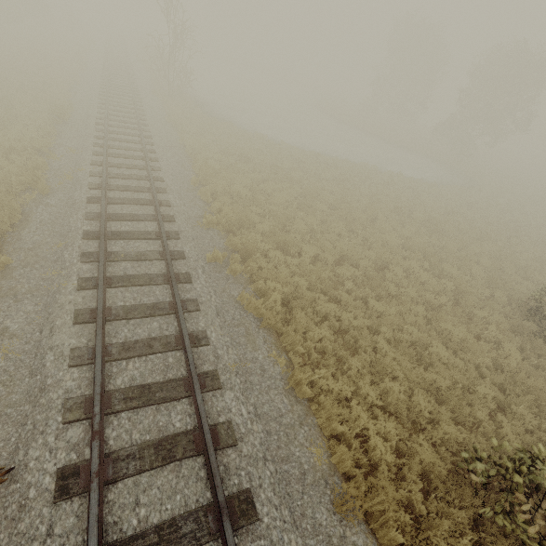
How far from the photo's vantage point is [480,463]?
5265 millimetres

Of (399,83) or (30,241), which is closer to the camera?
(30,241)

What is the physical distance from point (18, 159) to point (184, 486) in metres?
12.5

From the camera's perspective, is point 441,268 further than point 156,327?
Yes

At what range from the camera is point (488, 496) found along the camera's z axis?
5.38 meters

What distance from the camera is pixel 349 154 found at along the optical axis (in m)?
26.2

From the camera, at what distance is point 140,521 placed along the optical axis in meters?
3.86

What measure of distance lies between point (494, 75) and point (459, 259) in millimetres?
28394

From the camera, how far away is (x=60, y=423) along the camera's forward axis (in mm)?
4492

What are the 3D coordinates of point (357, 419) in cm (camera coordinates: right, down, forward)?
(173, 301, 606)

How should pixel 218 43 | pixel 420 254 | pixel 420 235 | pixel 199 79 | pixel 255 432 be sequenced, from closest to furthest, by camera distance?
1. pixel 255 432
2. pixel 420 254
3. pixel 420 235
4. pixel 199 79
5. pixel 218 43

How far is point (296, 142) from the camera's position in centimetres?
2484

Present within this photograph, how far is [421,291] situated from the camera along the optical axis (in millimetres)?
11180

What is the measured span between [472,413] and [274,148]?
18102mm

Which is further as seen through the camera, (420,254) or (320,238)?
(420,254)

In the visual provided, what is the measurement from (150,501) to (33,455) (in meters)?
1.80

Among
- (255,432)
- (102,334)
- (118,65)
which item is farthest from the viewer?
(118,65)

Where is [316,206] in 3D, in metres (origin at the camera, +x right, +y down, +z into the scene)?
(2.07, -3.17, 14.15)

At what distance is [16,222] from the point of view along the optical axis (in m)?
8.20

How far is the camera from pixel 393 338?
878 centimetres
